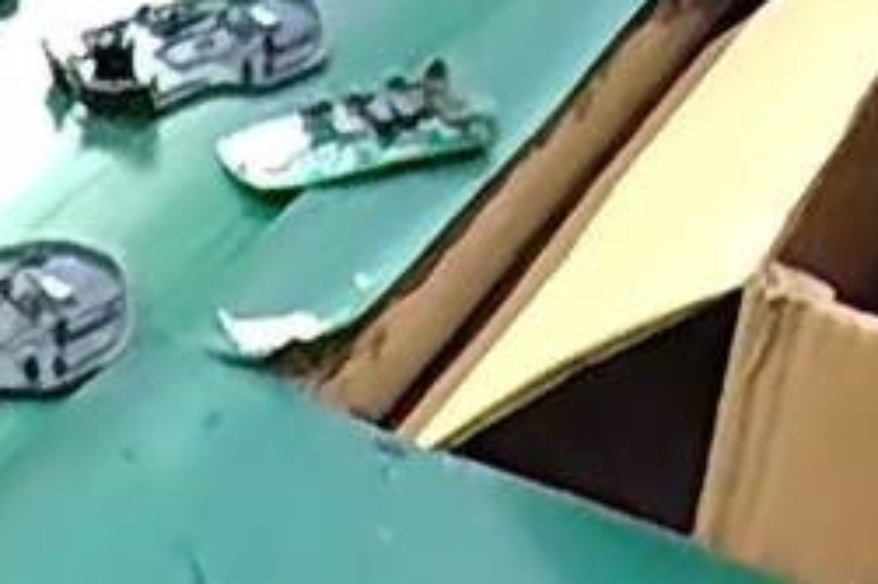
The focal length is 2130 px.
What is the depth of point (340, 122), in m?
0.74
